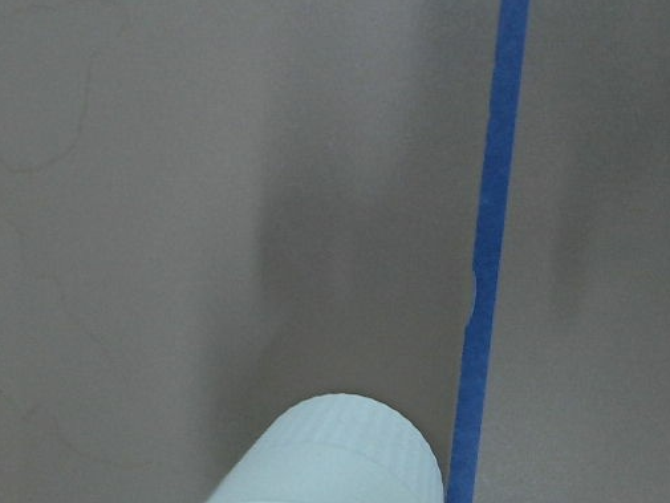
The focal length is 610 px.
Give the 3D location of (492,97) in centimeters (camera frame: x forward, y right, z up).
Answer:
(22.5, 5.8, 5.7)

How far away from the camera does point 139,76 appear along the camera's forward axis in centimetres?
25.1

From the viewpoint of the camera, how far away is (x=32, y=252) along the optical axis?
0.881 feet

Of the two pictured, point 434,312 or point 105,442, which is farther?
point 105,442

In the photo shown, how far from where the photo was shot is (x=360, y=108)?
23.5 cm

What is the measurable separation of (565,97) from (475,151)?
3.7 cm

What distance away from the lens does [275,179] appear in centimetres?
24.4

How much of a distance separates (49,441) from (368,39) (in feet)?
0.727

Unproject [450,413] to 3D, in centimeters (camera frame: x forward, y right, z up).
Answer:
(23.9, 4.5, -6.3)

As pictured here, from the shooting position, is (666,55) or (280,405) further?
(280,405)

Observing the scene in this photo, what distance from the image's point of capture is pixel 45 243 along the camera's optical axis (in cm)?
26.7

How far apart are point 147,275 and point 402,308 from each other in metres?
0.108

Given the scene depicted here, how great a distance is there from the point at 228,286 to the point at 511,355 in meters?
0.115

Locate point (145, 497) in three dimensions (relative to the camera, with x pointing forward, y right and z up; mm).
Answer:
(269, -83, -107)

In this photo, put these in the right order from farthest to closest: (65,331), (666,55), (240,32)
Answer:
1. (65,331)
2. (240,32)
3. (666,55)

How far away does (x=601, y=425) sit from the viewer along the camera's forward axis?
229 millimetres

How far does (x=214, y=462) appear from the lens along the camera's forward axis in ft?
0.856

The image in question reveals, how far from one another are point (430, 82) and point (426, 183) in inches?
1.48

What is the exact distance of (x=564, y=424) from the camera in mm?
232

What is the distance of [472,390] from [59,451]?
18.4 centimetres

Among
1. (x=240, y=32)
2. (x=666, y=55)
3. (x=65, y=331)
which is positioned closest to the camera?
(x=666, y=55)

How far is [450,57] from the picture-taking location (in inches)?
8.94
